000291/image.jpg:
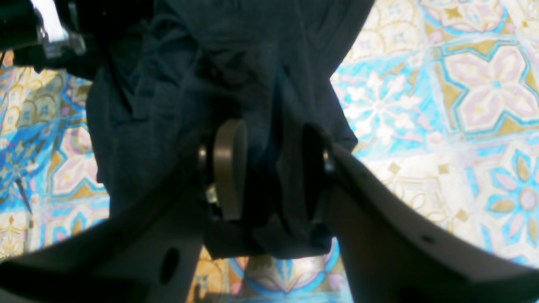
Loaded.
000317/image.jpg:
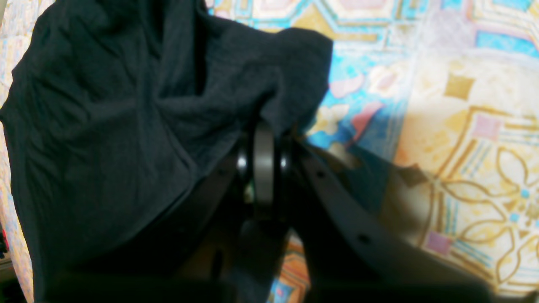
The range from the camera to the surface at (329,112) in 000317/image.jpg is 9.9 cm.
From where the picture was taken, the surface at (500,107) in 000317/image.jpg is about 7.2 cm away.
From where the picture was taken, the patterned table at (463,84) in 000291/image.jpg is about 17.8 cm away.
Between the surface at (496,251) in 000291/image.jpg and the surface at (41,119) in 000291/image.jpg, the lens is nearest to the surface at (496,251) in 000291/image.jpg.
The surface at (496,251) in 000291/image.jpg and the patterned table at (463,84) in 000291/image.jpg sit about 12.1 cm from each other.
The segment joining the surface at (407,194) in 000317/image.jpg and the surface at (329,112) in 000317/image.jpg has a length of 4.4 cm.
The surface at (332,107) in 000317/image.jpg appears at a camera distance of 9.9 cm.
